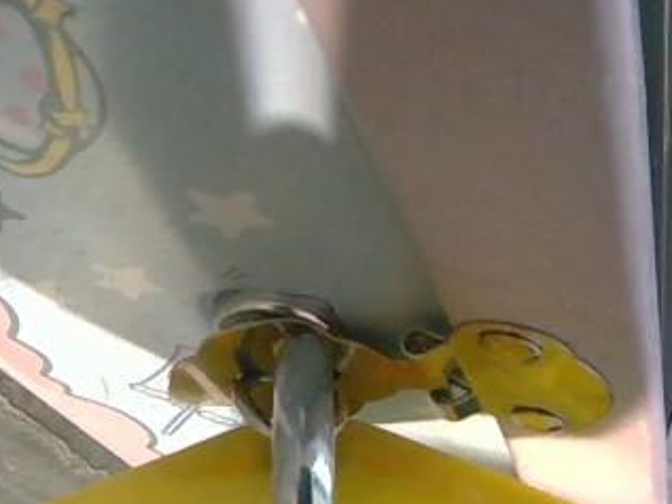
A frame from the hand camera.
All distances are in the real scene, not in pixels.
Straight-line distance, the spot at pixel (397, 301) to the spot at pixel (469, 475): 1.7 cm.
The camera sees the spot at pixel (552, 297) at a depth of 7.1 cm.
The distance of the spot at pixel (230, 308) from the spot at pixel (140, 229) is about 1.3 cm.
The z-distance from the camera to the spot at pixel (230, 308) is 8.3 cm.
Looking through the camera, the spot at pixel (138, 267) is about 8.1 cm away.
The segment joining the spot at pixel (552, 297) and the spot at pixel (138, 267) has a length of 3.8 cm.
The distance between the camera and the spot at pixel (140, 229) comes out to 7.5 cm.
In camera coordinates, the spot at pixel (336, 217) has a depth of 6.8 cm.
